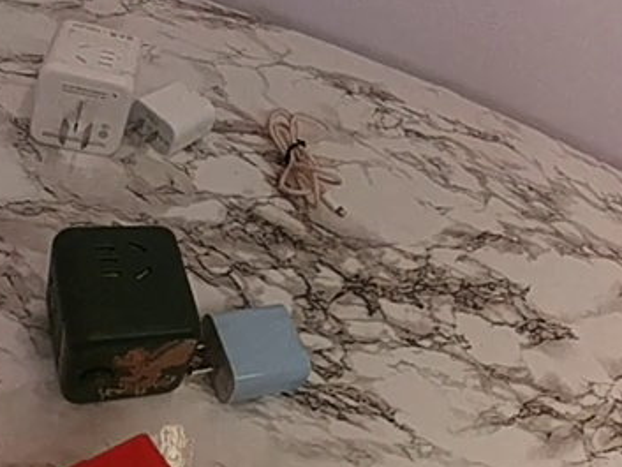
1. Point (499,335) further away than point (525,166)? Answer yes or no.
No
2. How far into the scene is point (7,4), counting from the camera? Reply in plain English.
Somewhere near 0.413 m.
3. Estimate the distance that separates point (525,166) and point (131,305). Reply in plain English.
Approximately 0.485 m.
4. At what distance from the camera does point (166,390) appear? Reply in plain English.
Maybe 0.265 m.
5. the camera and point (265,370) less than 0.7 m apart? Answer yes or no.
Yes
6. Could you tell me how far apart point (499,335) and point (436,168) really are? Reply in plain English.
It comes to 0.175 m.
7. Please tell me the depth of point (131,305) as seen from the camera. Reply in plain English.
It's roughly 0.229 m from the lens.
